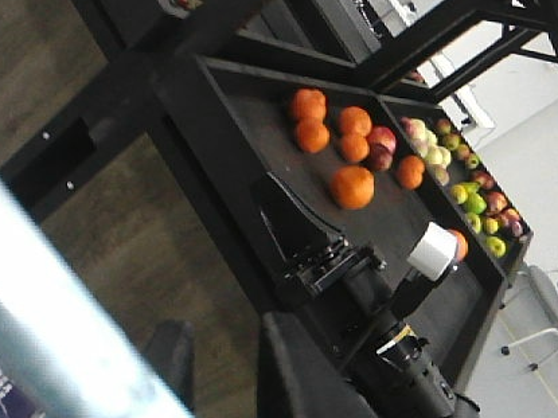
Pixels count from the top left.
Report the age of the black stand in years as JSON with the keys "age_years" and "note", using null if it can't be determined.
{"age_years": null, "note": "The stand's age can't be told from the photo."}
How far from the camera would you say the black fruit stand at (x=252, y=104) is, in mm? A rough figure will do.
About 1385 mm.
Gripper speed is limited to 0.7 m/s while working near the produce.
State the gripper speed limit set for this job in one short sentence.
The gripper speed limit is 0.7 m/s.
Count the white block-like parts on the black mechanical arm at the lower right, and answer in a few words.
Just one.
What depth would a depth sensor at the camera report for point (x=59, y=90), in mm? A rough figure will do.
About 1298 mm.
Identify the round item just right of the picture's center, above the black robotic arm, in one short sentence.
It is an orange.
